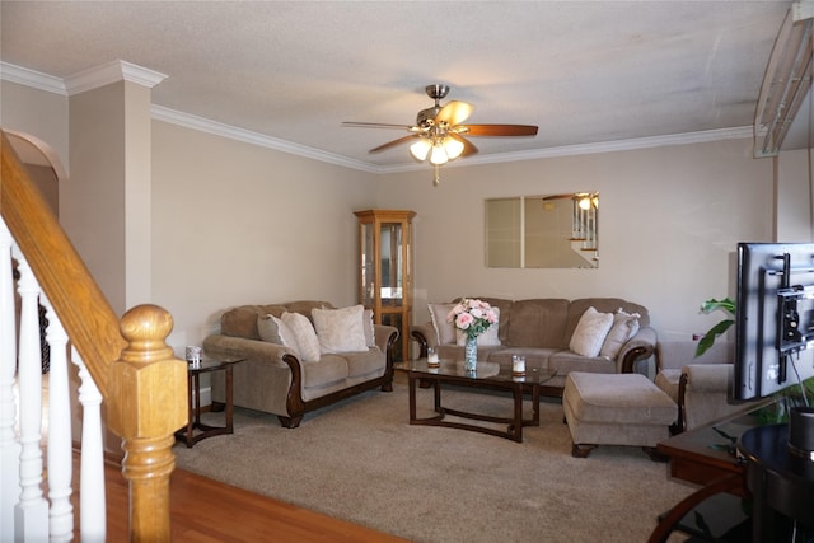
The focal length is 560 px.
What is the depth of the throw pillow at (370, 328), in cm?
558.6
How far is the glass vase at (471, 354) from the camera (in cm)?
470.3
